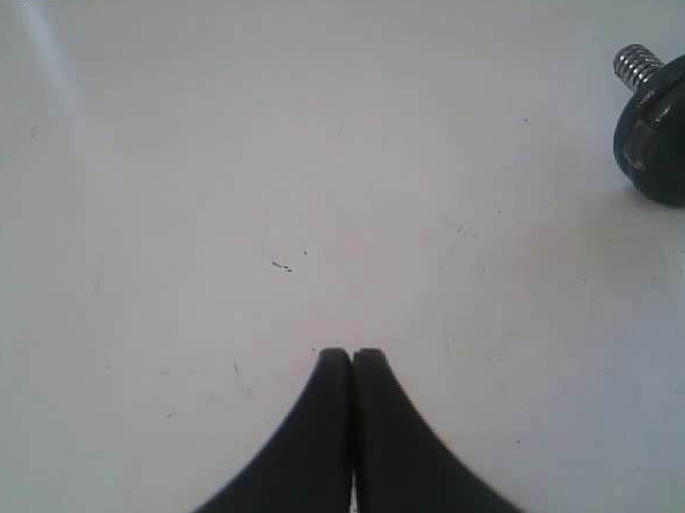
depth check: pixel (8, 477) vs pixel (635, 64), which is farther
pixel (635, 64)
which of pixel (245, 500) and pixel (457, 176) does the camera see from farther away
pixel (457, 176)
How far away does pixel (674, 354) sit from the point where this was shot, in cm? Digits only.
26.6
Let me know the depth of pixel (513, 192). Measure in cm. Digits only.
36.1
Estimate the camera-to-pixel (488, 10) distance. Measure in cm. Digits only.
58.8
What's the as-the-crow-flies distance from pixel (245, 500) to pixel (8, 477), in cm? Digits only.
21.1
